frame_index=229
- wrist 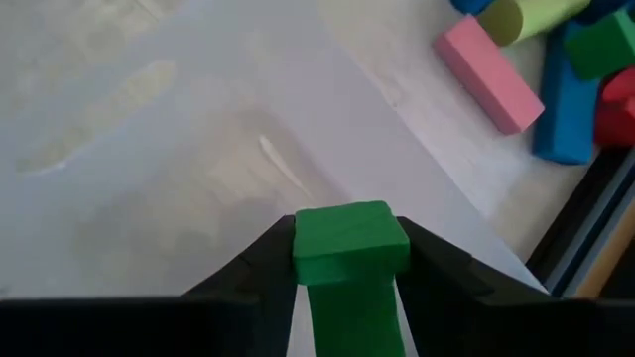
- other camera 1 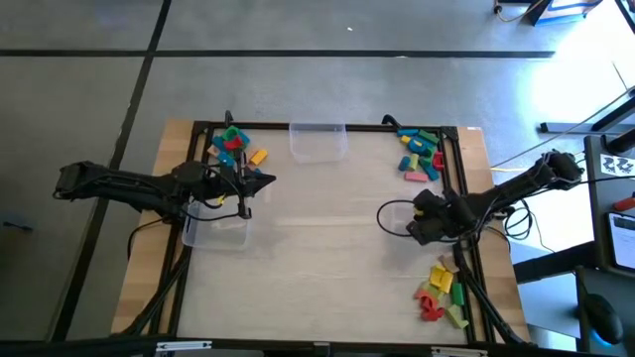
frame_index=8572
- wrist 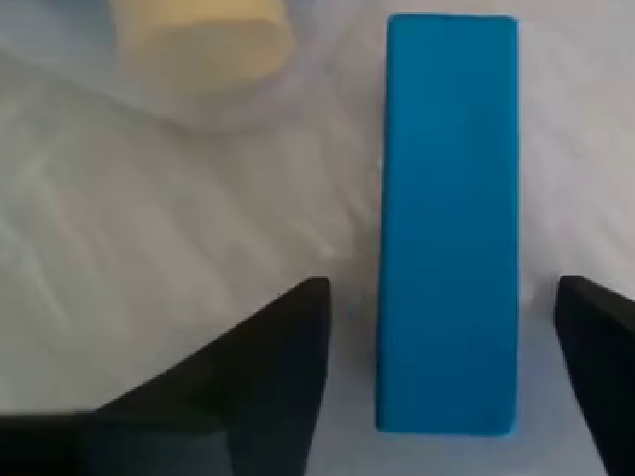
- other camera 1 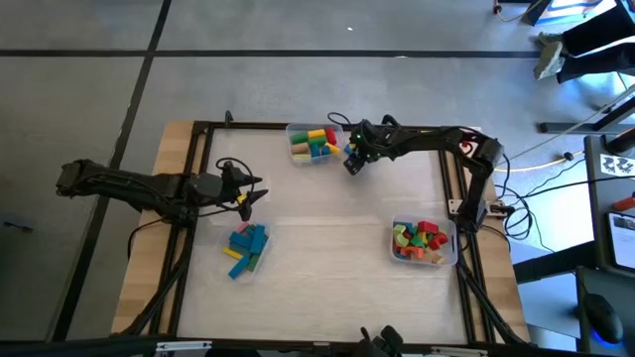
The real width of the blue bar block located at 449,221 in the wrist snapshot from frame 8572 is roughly 0.022 metres.
